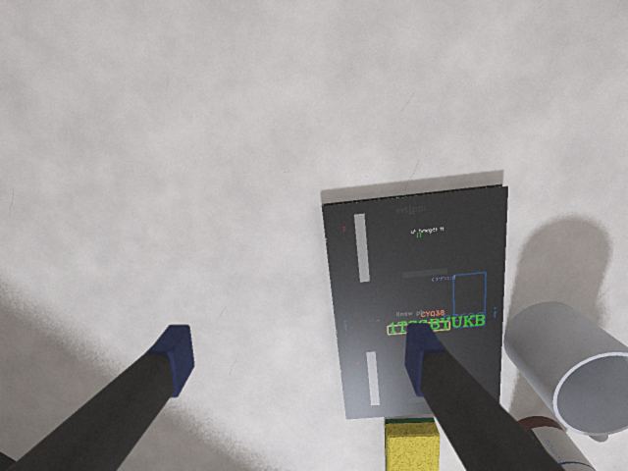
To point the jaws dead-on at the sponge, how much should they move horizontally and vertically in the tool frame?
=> right 0.111 metres, down 0.248 metres
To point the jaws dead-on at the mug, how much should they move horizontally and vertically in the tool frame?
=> right 0.215 metres, down 0.097 metres
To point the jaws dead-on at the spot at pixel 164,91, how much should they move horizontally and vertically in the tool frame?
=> left 0.130 metres, up 0.118 metres
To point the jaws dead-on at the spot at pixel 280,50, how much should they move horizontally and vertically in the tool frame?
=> left 0.026 metres, up 0.151 metres
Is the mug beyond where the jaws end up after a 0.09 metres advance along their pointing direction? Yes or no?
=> yes
